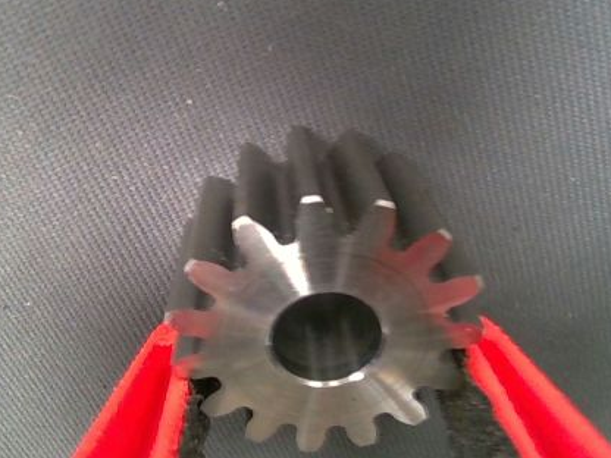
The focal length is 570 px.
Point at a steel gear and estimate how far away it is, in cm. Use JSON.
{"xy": [320, 335], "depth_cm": 8.3}
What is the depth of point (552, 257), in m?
0.101
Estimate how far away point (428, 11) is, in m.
0.083
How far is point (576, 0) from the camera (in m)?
0.082
